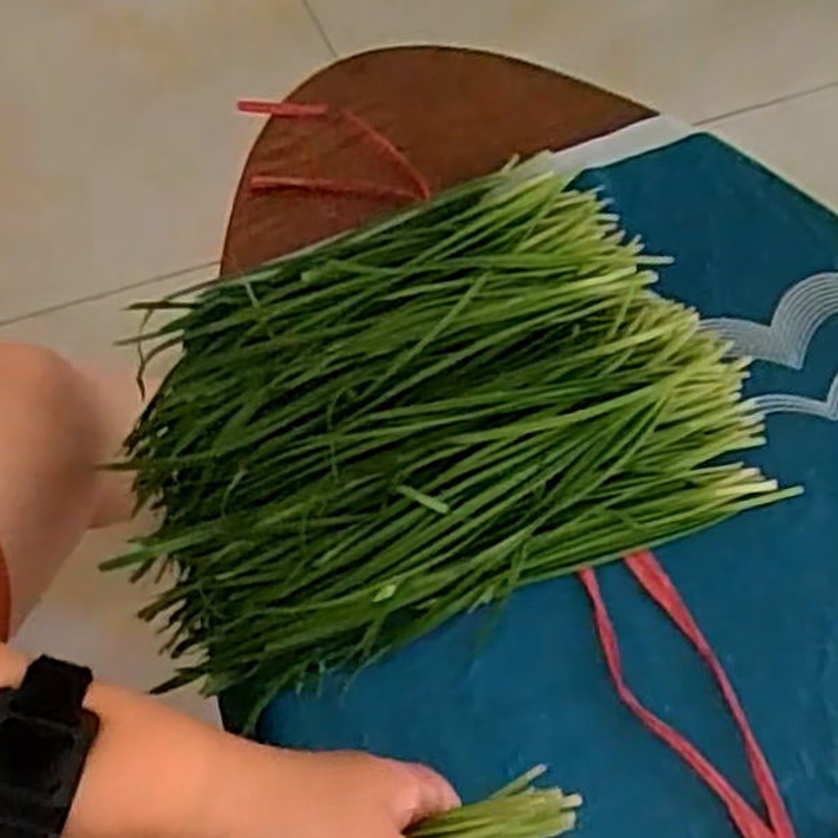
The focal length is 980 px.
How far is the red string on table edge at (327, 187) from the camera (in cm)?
63.0
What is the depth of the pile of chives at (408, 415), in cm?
53.7
